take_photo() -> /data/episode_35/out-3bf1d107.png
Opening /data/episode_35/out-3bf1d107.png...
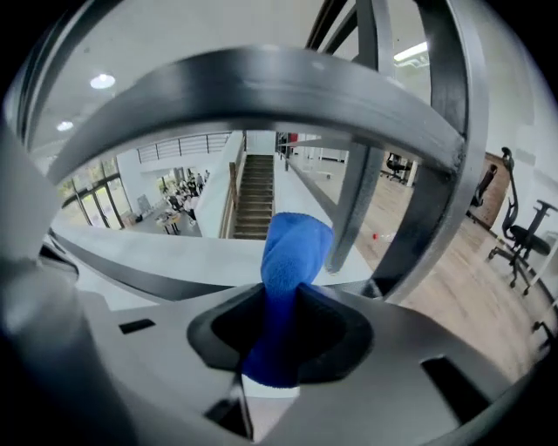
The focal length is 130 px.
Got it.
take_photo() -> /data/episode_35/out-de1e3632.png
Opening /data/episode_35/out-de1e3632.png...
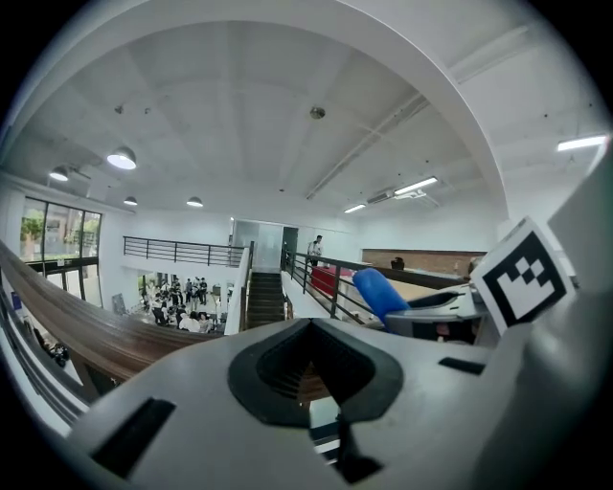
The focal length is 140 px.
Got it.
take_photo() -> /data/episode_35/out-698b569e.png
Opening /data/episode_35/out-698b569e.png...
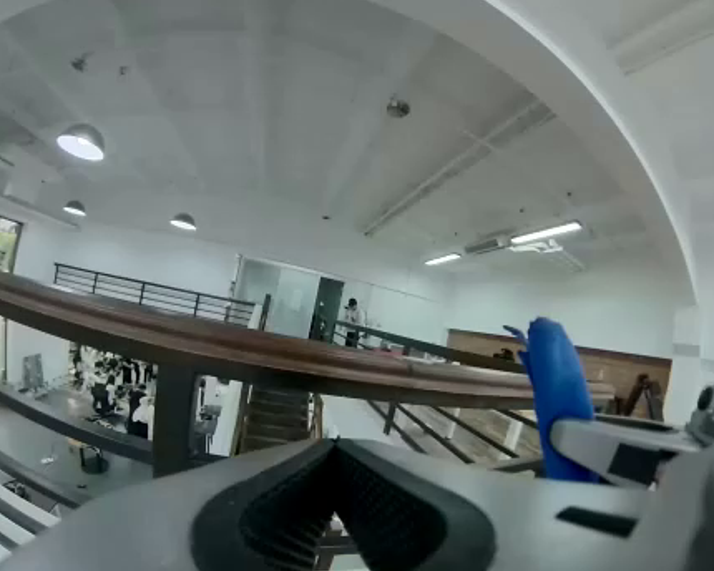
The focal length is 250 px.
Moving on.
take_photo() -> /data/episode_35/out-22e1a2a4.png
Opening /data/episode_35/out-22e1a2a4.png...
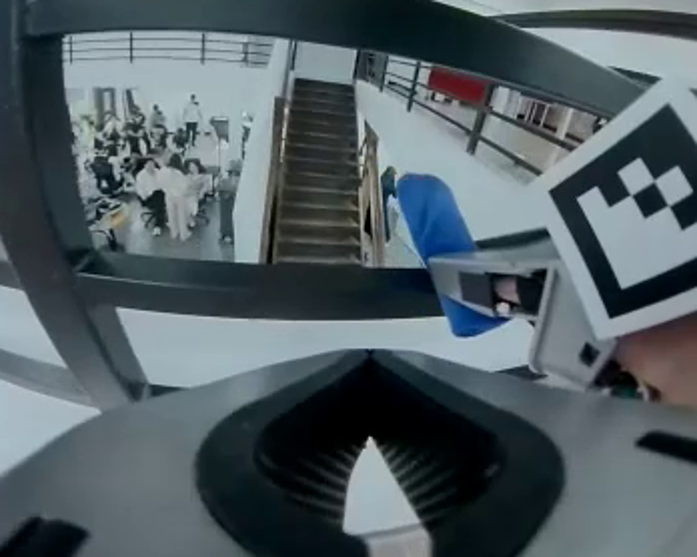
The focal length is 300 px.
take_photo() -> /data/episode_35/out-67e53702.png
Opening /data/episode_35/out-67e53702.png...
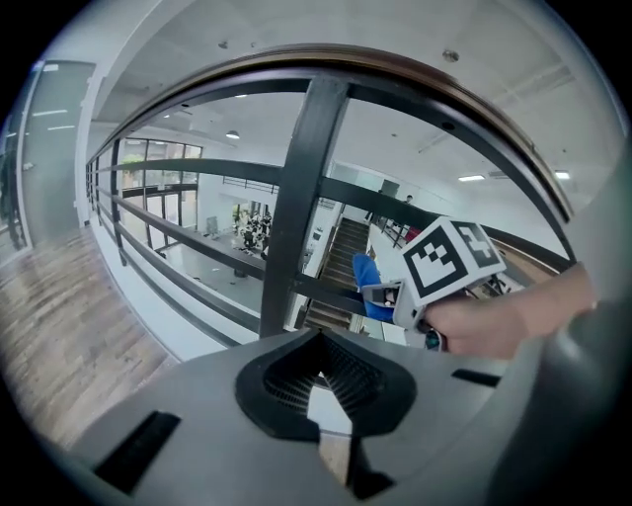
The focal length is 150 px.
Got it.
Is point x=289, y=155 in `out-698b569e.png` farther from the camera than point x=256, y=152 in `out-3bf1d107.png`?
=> no
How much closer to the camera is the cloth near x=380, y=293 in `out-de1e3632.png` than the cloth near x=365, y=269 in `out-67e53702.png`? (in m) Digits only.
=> 0.10
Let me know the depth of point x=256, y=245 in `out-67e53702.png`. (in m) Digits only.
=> 6.81
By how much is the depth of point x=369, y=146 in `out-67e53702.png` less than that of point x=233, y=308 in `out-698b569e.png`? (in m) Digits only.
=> 1.05
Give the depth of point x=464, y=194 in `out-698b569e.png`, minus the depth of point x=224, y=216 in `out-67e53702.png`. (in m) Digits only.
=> -3.68
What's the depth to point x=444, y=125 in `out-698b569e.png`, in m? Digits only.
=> 2.85
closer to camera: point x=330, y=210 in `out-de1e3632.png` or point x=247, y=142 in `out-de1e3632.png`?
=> point x=247, y=142 in `out-de1e3632.png`
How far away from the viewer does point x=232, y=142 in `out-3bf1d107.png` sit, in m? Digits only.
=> 3.78
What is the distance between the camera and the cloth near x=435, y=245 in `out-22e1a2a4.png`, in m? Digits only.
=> 0.23
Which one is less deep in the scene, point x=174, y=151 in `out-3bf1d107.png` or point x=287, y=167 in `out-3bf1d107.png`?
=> point x=287, y=167 in `out-3bf1d107.png`
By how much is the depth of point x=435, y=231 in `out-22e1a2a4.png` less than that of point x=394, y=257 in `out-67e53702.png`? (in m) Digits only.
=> 2.50
